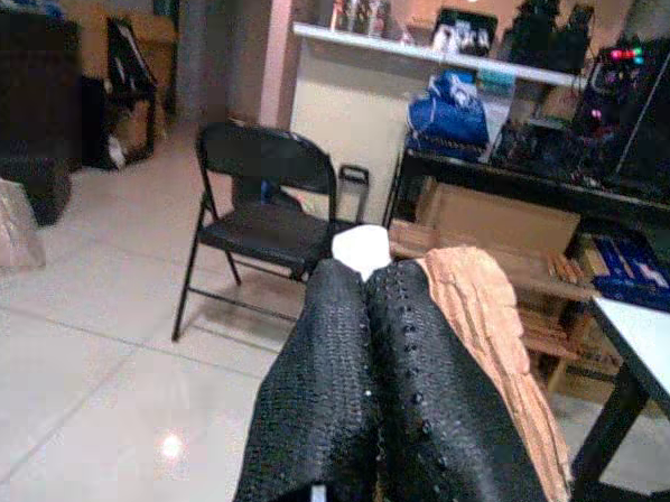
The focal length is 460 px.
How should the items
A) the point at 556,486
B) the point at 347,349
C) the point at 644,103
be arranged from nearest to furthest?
the point at 347,349 < the point at 556,486 < the point at 644,103

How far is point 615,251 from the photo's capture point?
1385mm

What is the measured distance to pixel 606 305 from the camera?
0.572 meters

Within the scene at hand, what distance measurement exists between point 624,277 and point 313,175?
3.024 feet

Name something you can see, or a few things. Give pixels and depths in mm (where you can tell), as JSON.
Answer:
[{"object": "white scrap", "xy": [361, 245]}, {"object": "tan crumpled paper", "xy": [485, 315], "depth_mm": 107}]

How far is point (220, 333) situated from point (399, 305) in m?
1.412

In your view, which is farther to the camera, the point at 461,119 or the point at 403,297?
the point at 461,119

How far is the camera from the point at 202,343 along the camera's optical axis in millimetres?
1371

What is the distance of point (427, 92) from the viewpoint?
1.688m

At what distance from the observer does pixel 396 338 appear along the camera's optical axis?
74mm

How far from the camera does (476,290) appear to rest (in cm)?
11.1

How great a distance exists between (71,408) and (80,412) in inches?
1.08

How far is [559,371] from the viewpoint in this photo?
4.026 ft

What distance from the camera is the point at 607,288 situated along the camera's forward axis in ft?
4.257

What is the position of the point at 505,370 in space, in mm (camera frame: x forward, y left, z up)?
(100, -37, -26)

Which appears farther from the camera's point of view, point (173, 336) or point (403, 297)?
point (173, 336)

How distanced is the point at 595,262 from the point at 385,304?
1.459m

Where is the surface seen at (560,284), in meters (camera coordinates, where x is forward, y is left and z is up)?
(1.158, -0.571, -0.083)
